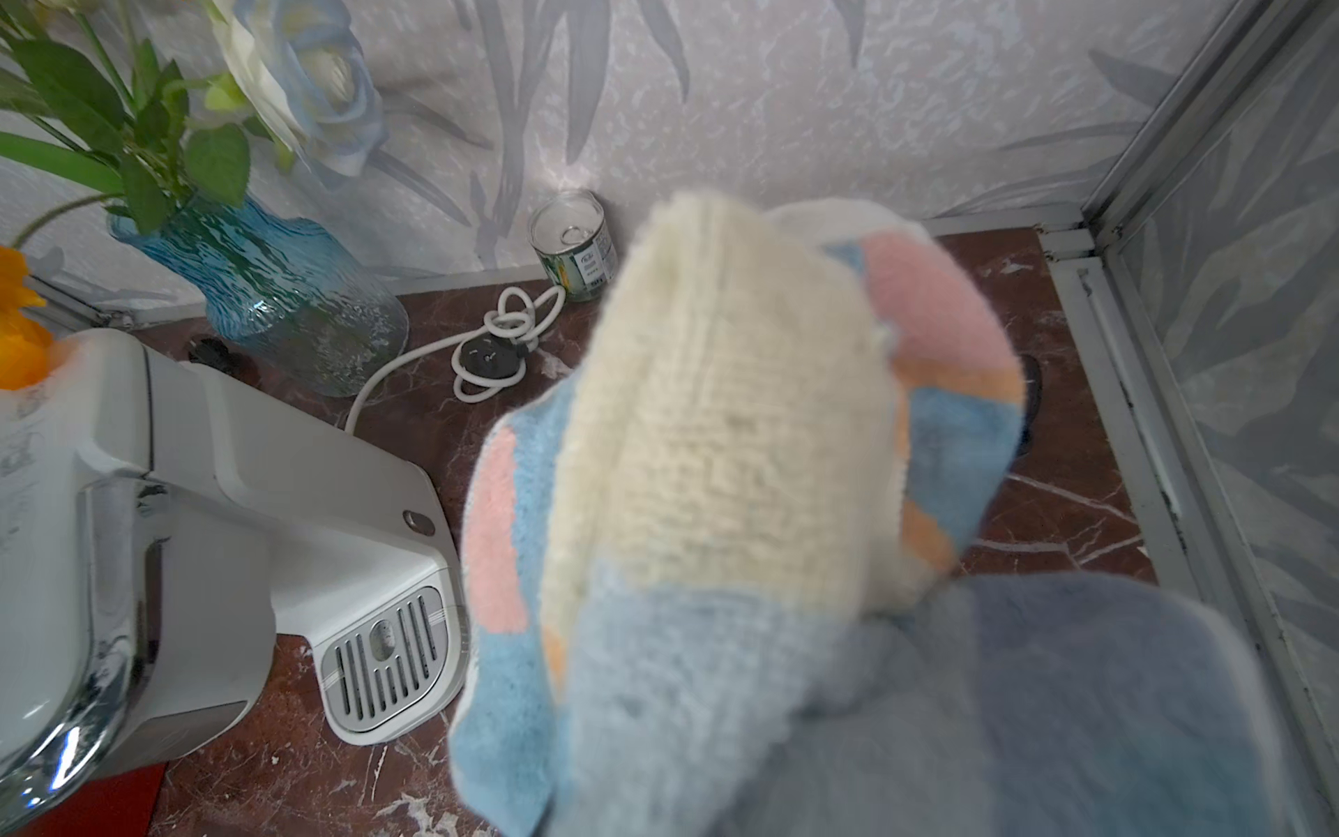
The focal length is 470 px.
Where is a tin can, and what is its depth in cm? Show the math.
Position in the image: (569, 231)
Opposite edges: (541, 263), (607, 230)
Size in pixels = √((607 − 541)² + (263 − 230)²) = 74 px
Real size ≈ 6.7 cm
Distance = focal length × real size / size in pixels = 470 × 6.7 / 74 = 42.6 cm
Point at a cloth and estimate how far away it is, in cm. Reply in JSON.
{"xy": [722, 513], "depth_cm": 4.4}
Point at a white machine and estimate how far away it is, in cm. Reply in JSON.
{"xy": [202, 521], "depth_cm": 22.3}
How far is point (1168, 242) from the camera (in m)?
0.393
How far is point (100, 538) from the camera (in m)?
0.184
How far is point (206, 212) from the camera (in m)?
0.350
